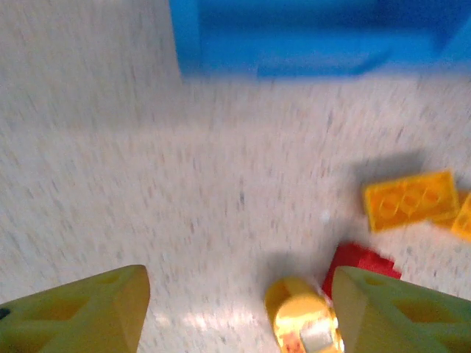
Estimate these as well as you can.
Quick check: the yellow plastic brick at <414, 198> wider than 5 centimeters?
no
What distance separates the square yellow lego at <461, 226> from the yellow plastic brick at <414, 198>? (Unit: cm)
4.1 centimeters
